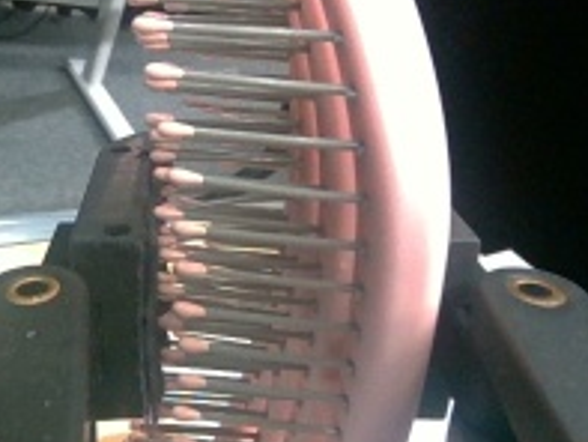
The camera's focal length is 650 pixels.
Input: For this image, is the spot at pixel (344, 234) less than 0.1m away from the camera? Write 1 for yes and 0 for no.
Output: 1
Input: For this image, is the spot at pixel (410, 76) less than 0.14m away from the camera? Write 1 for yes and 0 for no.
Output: 1
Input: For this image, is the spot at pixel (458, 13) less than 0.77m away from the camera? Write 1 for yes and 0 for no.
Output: 0
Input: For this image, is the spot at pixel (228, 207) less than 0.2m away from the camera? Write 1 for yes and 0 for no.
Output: 1
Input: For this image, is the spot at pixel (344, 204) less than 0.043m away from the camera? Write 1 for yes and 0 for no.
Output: 0
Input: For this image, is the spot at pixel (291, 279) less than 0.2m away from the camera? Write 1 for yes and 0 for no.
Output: 1
